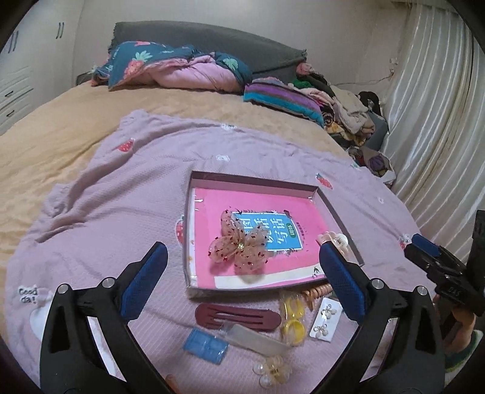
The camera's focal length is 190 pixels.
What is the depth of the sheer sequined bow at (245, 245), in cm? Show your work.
True size ≈ 7.5 cm
Edges: (221, 236), (269, 255)
Size in the image = √((269 - 221)² + (255 - 236)²) = 52 px
Distance = focal length · true size / size in the image = 190 · 7.5 / 52 = 27.4 cm
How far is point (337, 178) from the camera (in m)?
0.577
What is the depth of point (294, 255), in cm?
30.0
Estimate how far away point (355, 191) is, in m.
0.537
